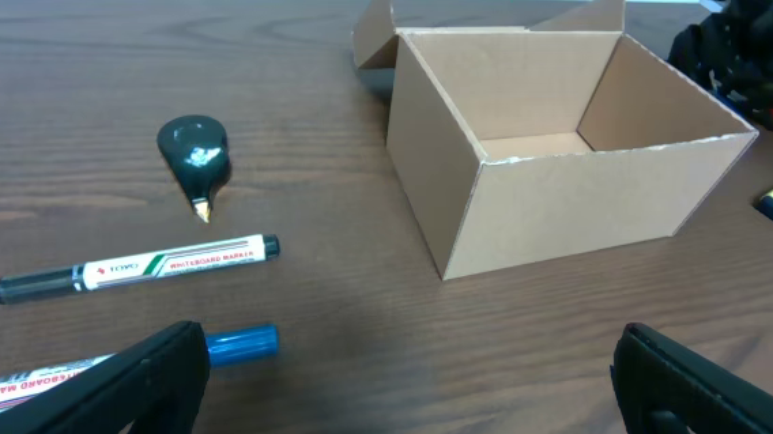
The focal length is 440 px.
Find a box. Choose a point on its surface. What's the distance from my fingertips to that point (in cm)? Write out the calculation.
Where the fingertips would meet: pixel (403, 347), depth ~ 9.5 cm
Box: pixel (614, 162), depth ~ 24.1 cm
Ahead = object depth - fingertip depth = 24.1 - 9.5 = 14.6 cm
Right of the fingertips ~ 11.4 cm
Down from the fingertips ~ -4.9 cm
Distance = sqrt(ahead**2 + right**2 + down**2) = sqrt(14.6**2 + 11.4**2 + (-4.9)**2) = 19.2 cm
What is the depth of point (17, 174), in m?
0.289
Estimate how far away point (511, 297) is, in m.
0.275
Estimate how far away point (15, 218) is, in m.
0.265
